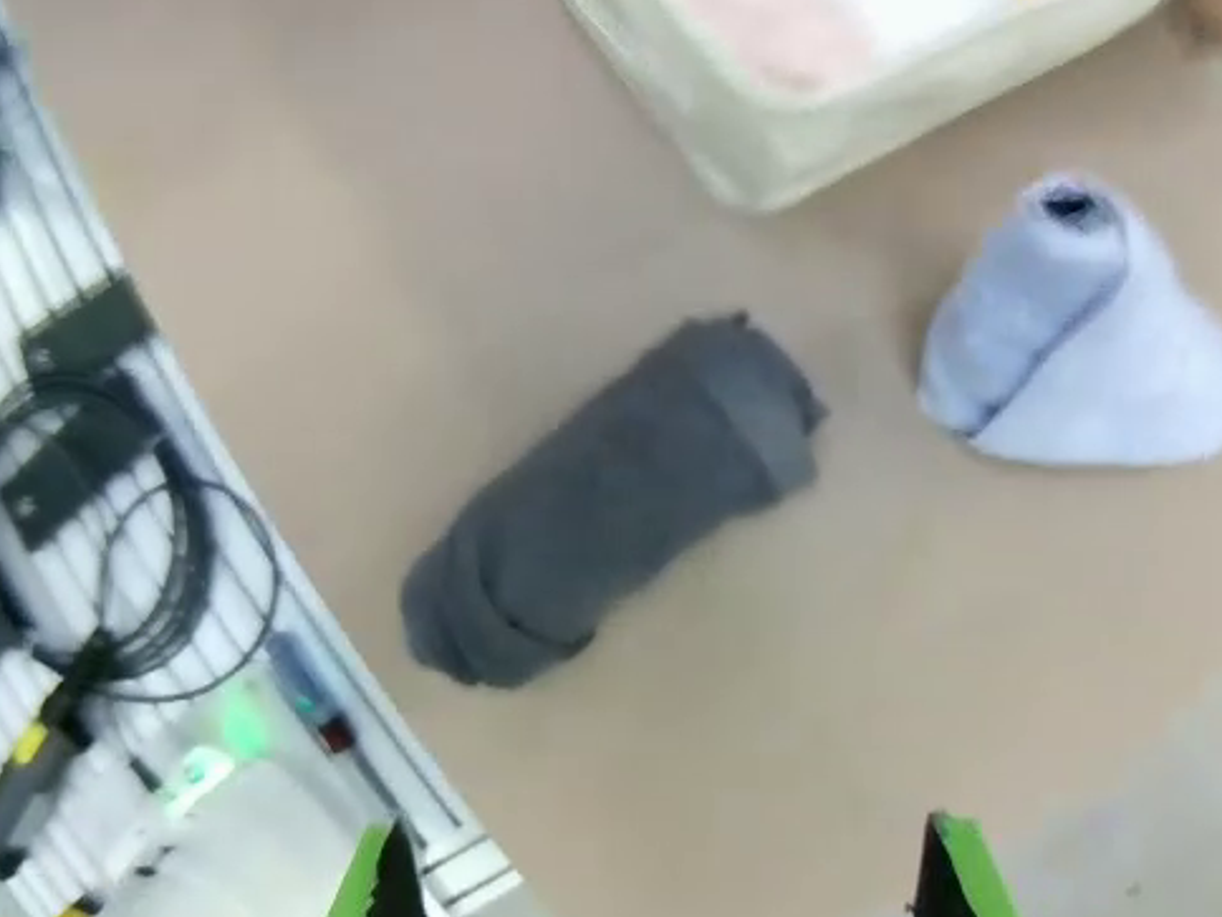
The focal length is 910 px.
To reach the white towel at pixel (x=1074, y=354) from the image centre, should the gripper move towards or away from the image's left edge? Away from
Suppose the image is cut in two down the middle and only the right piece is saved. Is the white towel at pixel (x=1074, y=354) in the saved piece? Yes
